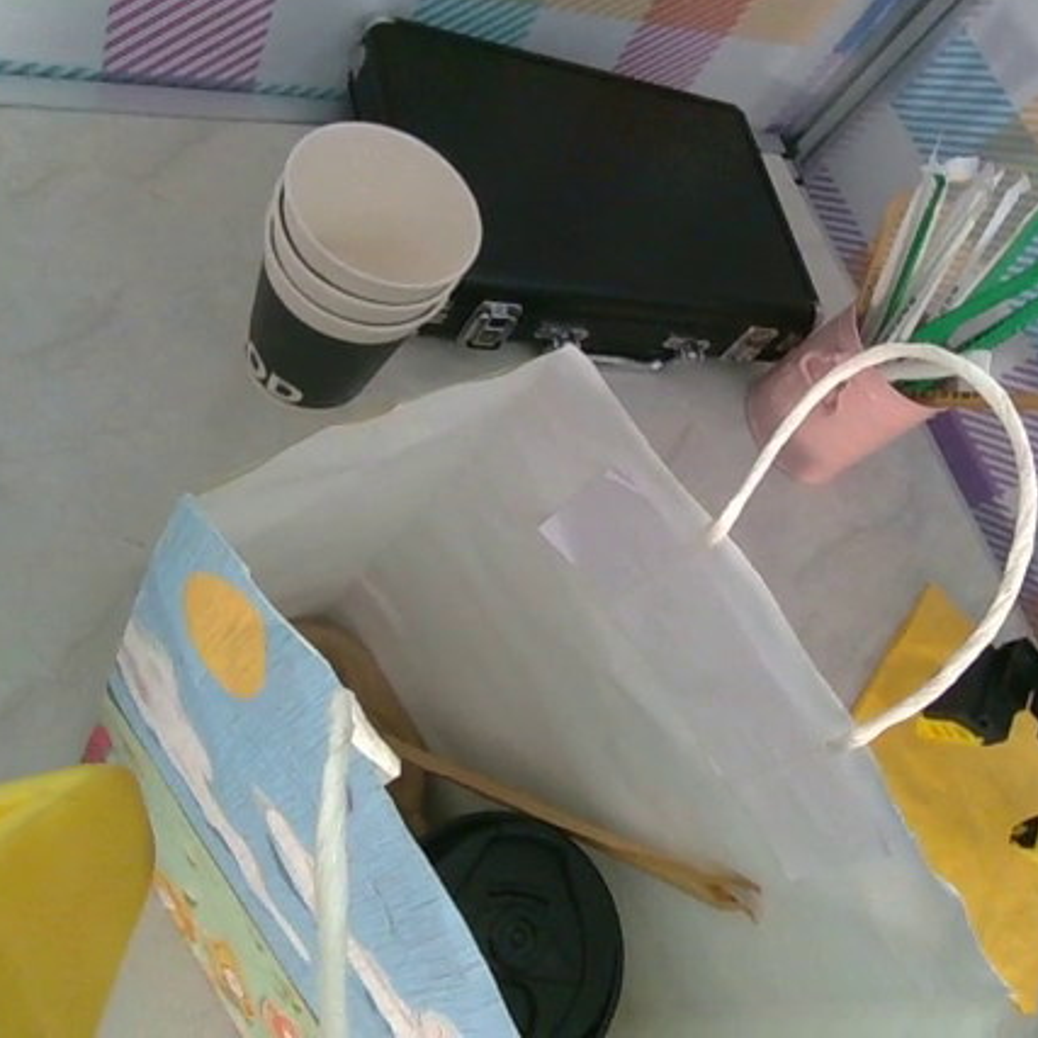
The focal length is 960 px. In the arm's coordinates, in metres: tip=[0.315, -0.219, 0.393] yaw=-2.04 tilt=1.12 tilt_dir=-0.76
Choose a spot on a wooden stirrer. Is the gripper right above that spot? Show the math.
Wooden stirrer: pixel (587, 832)
Spot straight below the gripper: (131, 1015)
Offset right in the image ≈ 0.120 m
Offset up in the image ≈ 0.054 m
Image right, in the arm's axes = (cos(yaw), sin(yaw)) = (cos(-2.04), sin(-2.04)) = (-0.452, -0.892)
Image up, in the arm's axes = (-sin(yaw), cos(yaw)) = (0.892, -0.452)
Move = offset right × image right + offset up × image up = 0.120 × (-0.452, -0.892) + 0.054 × (0.892, -0.452) = (-0.006, -0.131) m
Goal = tip + move = (0.315, -0.219) + (-0.006, -0.131) = (0.309, -0.350) m
Length of the move = √((-0.006)² + (-0.131)²) = 0.131 m
Lined up (within 0.02 m)? 0.131 ≥ 0.02, so no
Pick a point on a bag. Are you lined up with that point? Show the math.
Bag: pixel (662, 674)
Spot straight below the gripper: (131, 1015)
Offset right in the image ≈ 0.105 m
Offset up in the image ≈ 0.086 m
Image right, in the arm's axes = (cos(yaw), sin(yaw)) = (cos(-2.04), sin(-2.04)) = (-0.452, -0.892)
Image up, in the arm's axes = (-sin(yaw), cos(yaw)) = (0.892, -0.452)
Move = offset right × image right + offset up × image up = 0.105 × (-0.452, -0.892) + 0.086 × (0.892, -0.452) = (0.029, -0.133) m
Goal = tip + move = (0.315, -0.219) + (0.029, -0.133) = (0.344, -0.352) m
Length of the move = √(0.029² + (-0.133)²) = 0.136 m
Lined up (within 0.02 m)? 0.136 ≥ 0.02, so no
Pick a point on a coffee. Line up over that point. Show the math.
Coffee: pixel (526, 941)
Spot straight below the gripper: (131, 1015)
Offset right in the image ≈ 0.098 m
Offset up in the image ≈ 0.017 m
Image right, in the arm's axes = (cos(yaw), sin(yaw)) = (cos(-2.04), sin(-2.04)) = (-0.452, -0.892)
Image up, in the arm's axes = (-sin(yaw), cos(yaw)) = (0.892, -0.452)
Move = offset right × image right + offset up × image up = 0.098 × (-0.452, -0.892) + 0.017 × (0.892, -0.452) = (-0.029, -0.095) m
Goal = tip + move = (0.315, -0.219) + (-0.029, -0.095) = (0.286, -0.314) m
Length of the move = √((-0.029)² + (-0.095)²) = 0.099 m
Lined up already (within 0.02 m)? 0.099 ≥ 0.02, so no
